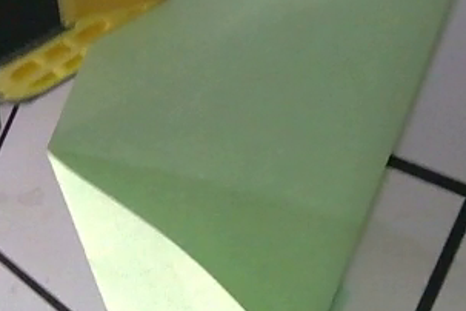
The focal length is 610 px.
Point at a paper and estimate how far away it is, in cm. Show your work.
Pixel: (229, 128)
Endpoints: (57, 130), (354, 246)
Span in the image = sqrt((354 - 57)^2 + (246 - 130)^2) = 319 px
True span: about 9.8 cm
Distance from the camera = focal length * true span / span in the image = 610 * 9.8 / 319 = 18.7 cm
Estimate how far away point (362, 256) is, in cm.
17.7
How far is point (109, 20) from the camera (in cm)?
18.2
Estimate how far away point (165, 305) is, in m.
0.17
